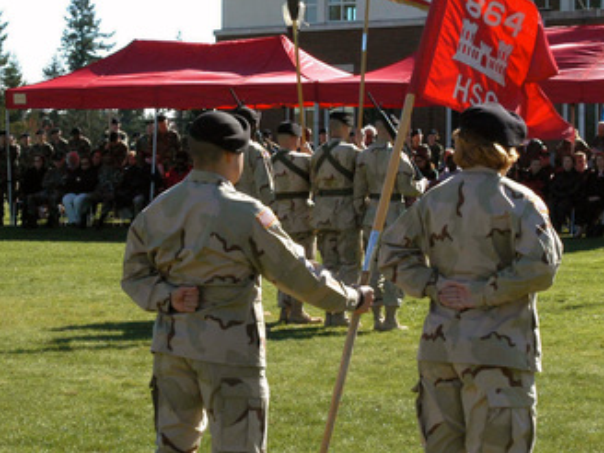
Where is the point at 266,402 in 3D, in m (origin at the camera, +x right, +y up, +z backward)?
(-0.14, -0.68, -5.92)

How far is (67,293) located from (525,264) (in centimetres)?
1288

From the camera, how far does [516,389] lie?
5.54 metres

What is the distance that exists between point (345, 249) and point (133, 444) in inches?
220

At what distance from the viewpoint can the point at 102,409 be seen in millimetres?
10114

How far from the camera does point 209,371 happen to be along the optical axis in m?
5.76

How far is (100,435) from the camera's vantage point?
9246 millimetres

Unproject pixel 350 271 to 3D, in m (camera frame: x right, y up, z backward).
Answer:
(0.45, -0.42, -14.14)

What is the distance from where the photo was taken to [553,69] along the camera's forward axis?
753 cm

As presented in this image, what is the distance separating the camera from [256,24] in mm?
61572

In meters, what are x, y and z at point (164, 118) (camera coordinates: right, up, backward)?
(-2.79, 2.19, -31.26)

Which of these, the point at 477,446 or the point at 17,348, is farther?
the point at 17,348

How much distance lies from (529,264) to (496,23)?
1845mm

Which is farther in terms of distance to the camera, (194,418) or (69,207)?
(69,207)

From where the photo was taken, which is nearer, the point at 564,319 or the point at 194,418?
the point at 194,418

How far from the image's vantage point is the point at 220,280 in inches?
229

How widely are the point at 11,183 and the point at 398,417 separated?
2174cm

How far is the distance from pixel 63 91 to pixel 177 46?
261 cm

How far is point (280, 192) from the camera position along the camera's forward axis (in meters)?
14.7

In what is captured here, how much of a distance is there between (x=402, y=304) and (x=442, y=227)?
1040cm

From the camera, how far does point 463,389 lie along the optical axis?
221 inches

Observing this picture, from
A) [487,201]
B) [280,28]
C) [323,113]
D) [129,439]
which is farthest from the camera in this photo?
[280,28]

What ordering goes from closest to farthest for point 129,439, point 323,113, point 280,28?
point 129,439
point 323,113
point 280,28
